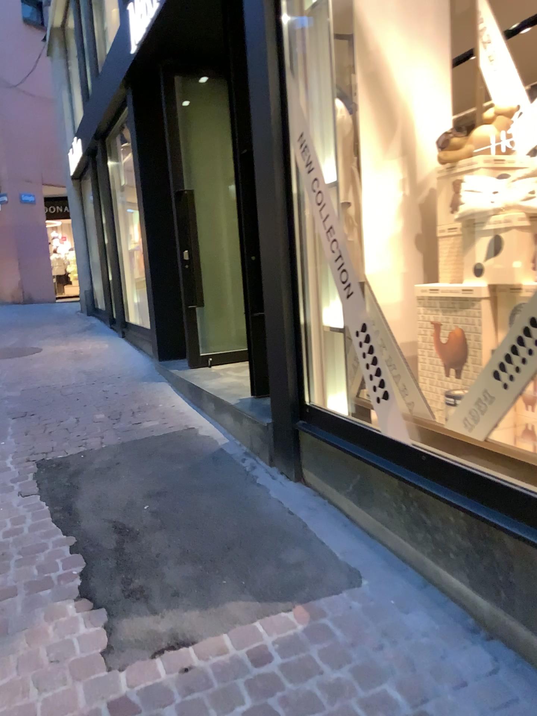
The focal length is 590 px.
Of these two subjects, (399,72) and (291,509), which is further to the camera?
(399,72)

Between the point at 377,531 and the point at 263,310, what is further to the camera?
the point at 263,310

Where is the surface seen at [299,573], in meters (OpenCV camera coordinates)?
(0.12, 0.84, 2.21)

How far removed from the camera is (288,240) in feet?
9.45

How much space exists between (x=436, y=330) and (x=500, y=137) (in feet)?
3.17

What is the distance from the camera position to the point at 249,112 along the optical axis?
125 inches

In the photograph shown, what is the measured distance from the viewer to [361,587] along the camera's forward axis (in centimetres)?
211

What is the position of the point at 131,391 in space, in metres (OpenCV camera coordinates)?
(-1.14, 0.35, 4.94)

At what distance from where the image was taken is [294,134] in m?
2.76

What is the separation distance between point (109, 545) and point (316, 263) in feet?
5.15

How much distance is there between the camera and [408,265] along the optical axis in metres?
3.24

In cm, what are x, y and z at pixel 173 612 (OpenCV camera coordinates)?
(-32, 90, 203)

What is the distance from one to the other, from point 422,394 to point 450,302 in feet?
1.58

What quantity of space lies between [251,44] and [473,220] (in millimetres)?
1512

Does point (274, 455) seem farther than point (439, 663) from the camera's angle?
Yes

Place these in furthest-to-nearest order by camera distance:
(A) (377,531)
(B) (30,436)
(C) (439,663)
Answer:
(B) (30,436) > (A) (377,531) > (C) (439,663)

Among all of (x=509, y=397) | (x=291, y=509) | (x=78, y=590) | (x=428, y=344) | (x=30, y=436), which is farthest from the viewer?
(x=30, y=436)

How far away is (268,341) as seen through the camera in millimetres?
3059

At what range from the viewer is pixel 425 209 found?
10.3 ft

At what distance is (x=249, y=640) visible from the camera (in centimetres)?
186

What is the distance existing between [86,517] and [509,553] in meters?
1.88

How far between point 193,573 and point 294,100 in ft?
6.94

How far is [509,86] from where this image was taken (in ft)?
9.39
